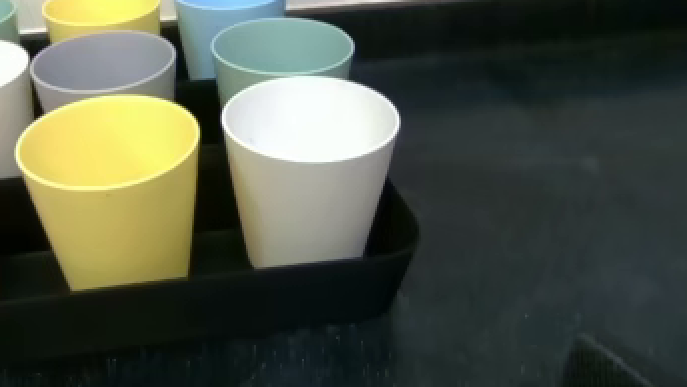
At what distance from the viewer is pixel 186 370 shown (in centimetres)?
27.0

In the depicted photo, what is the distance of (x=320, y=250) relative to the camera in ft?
0.91

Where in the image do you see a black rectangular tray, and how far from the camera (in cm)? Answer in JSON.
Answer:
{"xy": [192, 300], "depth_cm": 25.9}

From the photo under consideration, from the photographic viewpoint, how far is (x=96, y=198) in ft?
0.74

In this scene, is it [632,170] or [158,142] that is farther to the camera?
[632,170]

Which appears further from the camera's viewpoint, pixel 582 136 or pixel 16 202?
pixel 582 136

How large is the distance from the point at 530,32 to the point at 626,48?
3.36 inches

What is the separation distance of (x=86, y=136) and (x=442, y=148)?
234 mm

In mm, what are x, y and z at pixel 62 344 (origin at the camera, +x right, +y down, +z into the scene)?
(-117, 64, 258)

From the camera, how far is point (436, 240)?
1.168 feet

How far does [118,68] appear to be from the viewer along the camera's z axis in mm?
348

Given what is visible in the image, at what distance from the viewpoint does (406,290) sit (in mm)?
322

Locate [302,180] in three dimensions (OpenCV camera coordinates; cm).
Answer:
(-1.7, -0.5, 25.2)

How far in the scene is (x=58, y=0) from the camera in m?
0.38

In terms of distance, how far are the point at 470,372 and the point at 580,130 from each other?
0.779 feet

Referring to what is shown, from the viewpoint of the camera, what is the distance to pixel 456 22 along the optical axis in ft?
1.75

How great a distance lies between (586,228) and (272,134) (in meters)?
0.18

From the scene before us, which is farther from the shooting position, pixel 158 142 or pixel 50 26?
pixel 50 26
